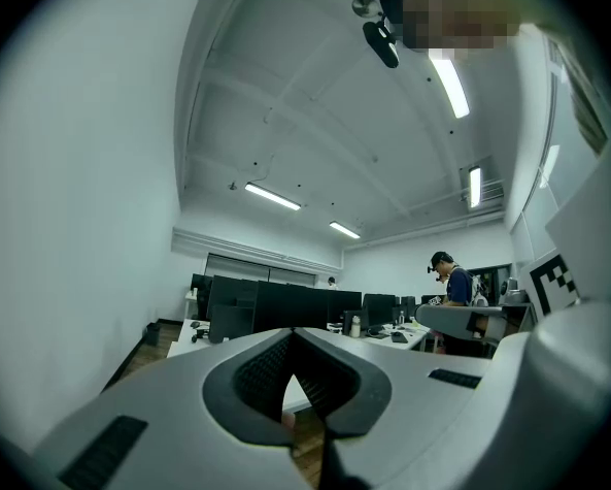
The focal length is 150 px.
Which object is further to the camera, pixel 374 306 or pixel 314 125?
pixel 314 125

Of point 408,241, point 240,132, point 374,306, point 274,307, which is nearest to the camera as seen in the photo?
point 274,307

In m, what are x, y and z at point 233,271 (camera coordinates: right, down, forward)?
(-1.879, 0.696, 3.772)

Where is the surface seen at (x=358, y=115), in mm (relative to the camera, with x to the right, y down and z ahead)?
(794, -1918, 1881)

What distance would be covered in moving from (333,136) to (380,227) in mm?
3420

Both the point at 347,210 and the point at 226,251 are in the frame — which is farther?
the point at 347,210

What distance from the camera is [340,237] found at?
5655 millimetres

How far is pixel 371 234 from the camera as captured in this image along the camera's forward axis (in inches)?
193.17

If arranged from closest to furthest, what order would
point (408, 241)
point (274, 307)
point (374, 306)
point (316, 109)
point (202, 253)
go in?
point (274, 307) < point (374, 306) < point (316, 109) < point (202, 253) < point (408, 241)

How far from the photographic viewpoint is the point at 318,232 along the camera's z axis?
5239 mm

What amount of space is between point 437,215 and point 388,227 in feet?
4.71

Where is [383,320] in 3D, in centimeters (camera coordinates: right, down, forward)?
(83.5, 78.6, 145.6)

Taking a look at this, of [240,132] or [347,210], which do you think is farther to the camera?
[347,210]

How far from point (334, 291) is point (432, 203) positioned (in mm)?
3797

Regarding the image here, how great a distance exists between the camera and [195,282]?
2949 millimetres

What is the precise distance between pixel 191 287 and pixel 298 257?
9.143ft

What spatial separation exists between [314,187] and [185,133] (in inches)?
105.14

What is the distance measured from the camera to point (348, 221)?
4.67 m

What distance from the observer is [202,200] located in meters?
3.28

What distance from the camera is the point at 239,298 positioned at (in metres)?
1.03

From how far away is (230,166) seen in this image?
2654 millimetres

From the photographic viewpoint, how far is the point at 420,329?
1.59 m

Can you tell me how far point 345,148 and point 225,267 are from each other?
12.238ft
